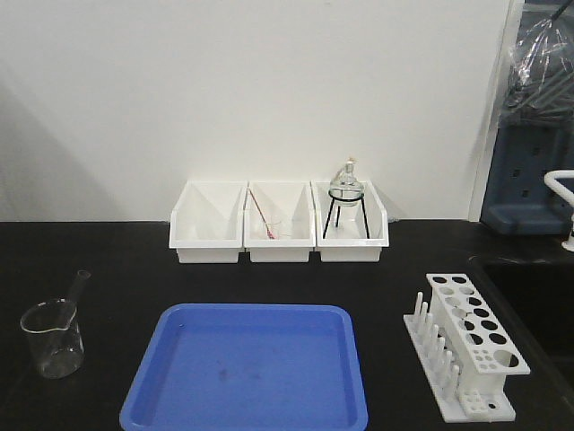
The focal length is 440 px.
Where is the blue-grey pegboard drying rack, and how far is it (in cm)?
(534, 137), 106.2 cm
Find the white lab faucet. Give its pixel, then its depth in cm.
(552, 178), 95.3 cm
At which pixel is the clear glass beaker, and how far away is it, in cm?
(57, 346), 70.6 cm
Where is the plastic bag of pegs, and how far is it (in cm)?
(541, 92), 94.8 cm
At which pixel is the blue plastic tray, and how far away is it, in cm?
(197, 357), 72.7 cm
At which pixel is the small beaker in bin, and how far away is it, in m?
(269, 228), 1.071 m
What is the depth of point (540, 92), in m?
0.947
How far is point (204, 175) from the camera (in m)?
1.117
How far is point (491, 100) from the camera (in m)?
1.043
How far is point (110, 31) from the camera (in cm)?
98.4
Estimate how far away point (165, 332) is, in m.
0.743
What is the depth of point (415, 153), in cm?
109.9
